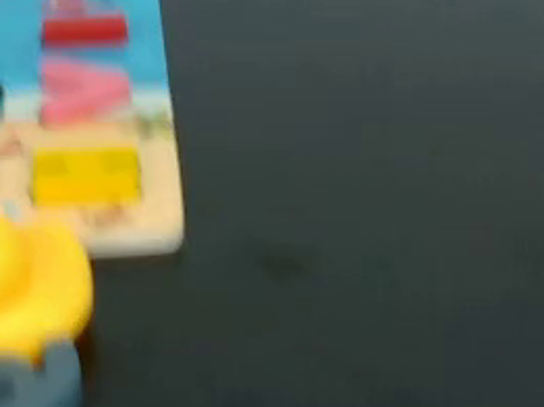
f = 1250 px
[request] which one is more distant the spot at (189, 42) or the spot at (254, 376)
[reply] The spot at (189, 42)
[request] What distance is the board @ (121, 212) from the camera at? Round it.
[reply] 35 cm
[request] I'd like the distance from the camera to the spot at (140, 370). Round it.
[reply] 31 cm
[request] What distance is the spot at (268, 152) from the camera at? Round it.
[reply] 39 cm
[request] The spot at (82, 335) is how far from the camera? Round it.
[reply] 31 cm
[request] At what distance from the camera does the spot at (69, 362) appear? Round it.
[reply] 29 cm
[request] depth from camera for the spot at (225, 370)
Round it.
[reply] 31 cm
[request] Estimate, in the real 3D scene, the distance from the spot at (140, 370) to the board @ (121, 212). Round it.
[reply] 6 cm
